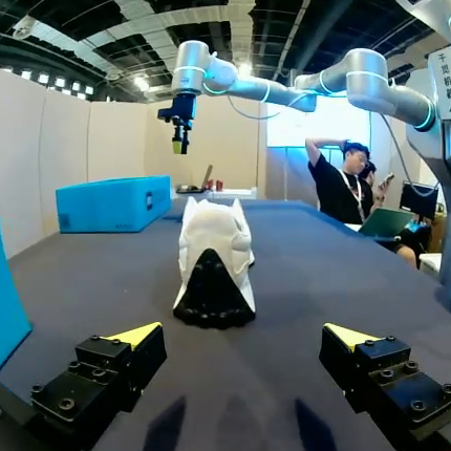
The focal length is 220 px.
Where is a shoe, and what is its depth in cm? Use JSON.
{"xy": [213, 259], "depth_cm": 20.2}
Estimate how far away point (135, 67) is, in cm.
405.7
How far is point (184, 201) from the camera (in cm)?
105.5
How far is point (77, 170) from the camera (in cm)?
187.8
